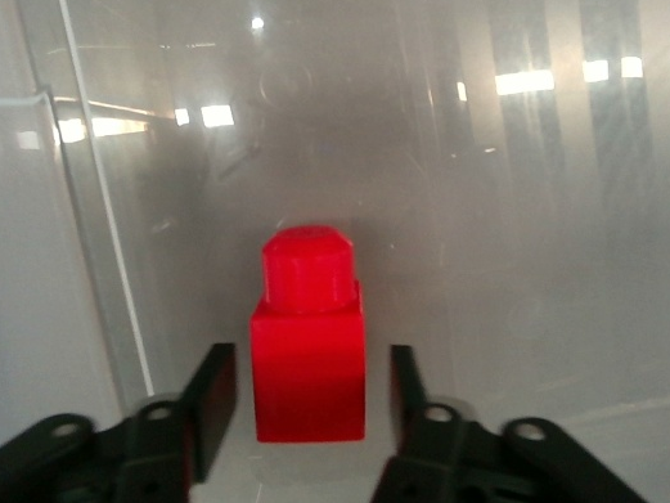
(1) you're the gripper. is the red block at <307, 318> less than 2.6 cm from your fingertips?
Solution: no
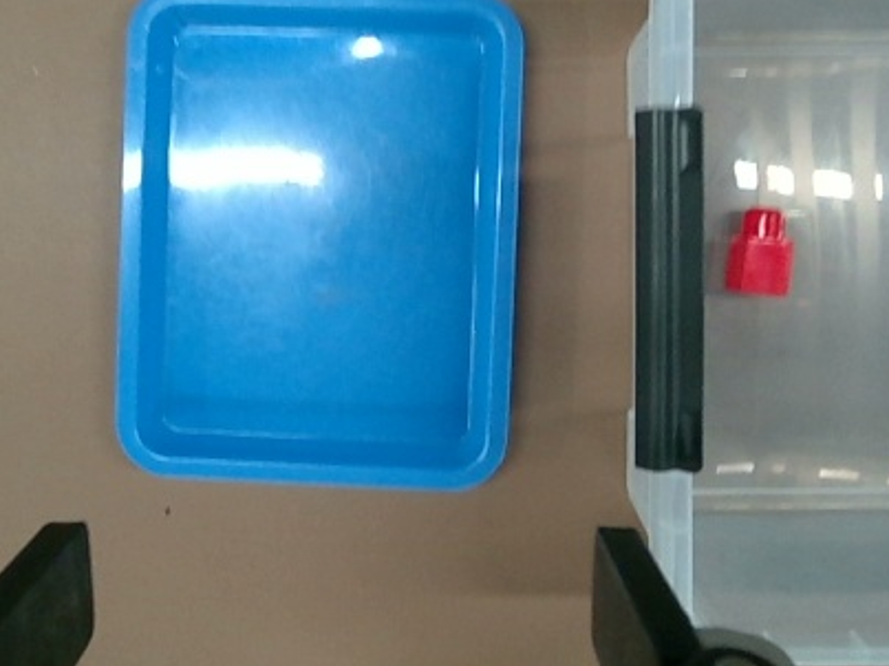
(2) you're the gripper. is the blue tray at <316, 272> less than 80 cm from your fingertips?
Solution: yes
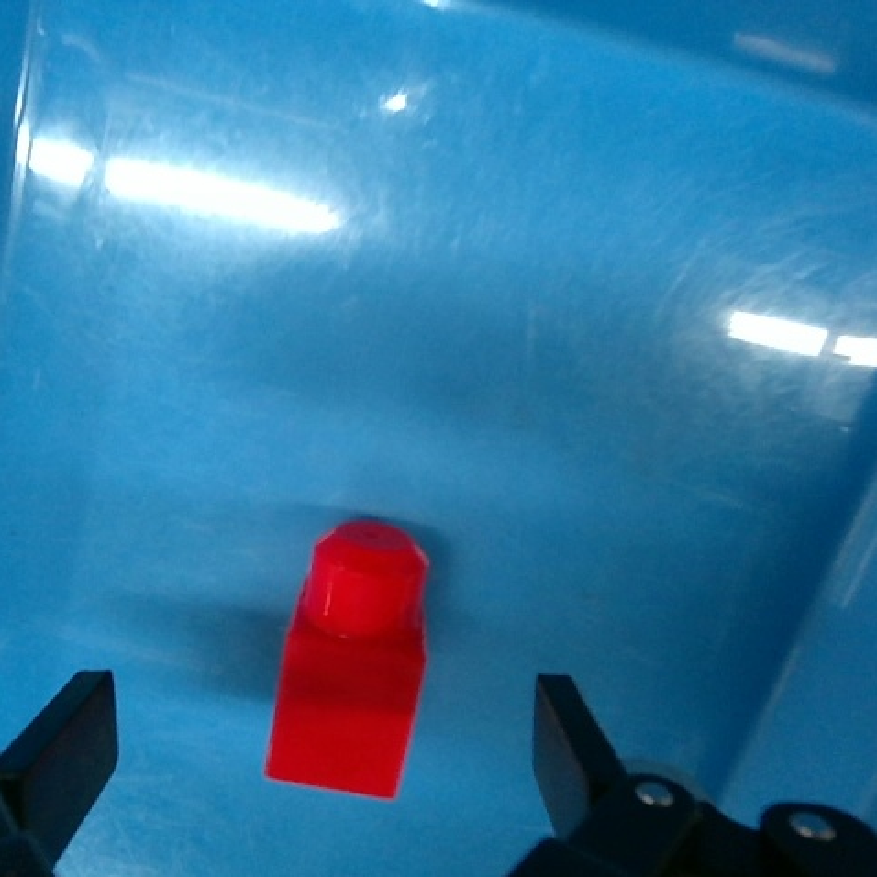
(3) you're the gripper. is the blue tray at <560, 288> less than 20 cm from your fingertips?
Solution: yes
